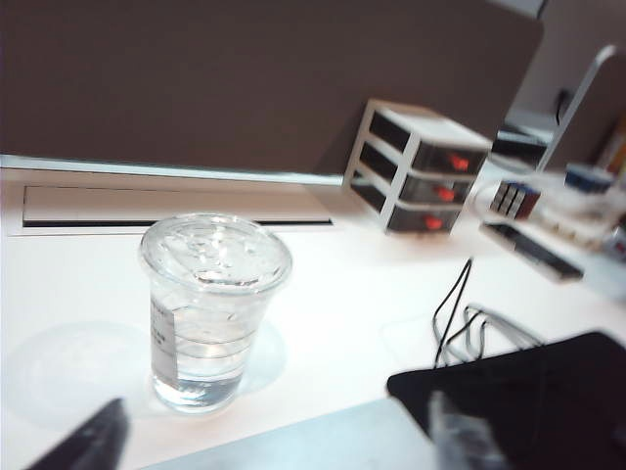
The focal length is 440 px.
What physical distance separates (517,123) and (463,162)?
110.1 centimetres

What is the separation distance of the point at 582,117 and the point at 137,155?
0.93m

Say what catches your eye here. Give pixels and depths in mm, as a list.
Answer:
- cup (215, 308): 258 mm

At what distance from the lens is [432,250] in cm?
65.7

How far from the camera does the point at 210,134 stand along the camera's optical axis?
62.9cm

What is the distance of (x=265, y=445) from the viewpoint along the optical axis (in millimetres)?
285

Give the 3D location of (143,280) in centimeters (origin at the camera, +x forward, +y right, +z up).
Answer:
(42.7, -17.1, -4.3)

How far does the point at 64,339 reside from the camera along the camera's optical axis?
34.4 centimetres

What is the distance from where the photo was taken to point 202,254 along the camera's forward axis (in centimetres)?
27.1

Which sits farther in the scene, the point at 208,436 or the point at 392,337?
the point at 392,337

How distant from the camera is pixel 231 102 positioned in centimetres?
61.3

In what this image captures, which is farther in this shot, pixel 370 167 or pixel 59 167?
pixel 370 167

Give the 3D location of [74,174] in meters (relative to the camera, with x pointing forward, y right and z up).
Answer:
(0.566, -0.312, 0.078)

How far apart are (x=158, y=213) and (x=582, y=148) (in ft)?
3.15

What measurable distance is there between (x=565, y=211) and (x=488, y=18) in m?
0.39

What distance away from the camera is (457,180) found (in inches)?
25.71

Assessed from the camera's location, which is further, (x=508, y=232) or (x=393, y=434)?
(x=508, y=232)

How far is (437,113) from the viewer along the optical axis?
2.573 feet
